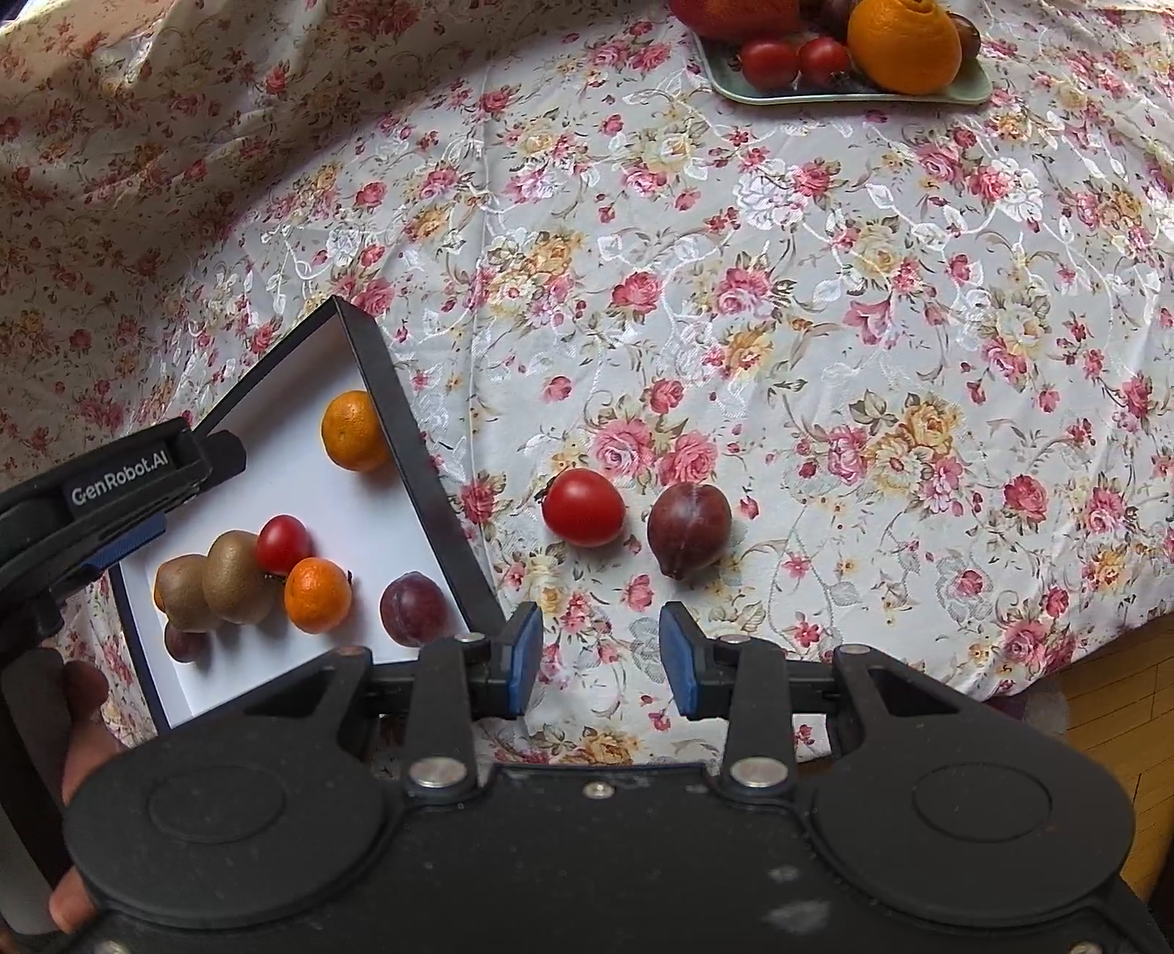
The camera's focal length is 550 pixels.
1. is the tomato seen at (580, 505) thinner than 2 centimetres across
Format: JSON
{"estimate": false}
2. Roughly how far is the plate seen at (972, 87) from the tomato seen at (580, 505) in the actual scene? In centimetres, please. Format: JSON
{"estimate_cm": 33.9}
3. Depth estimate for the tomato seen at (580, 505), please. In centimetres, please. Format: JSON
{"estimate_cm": 22.9}
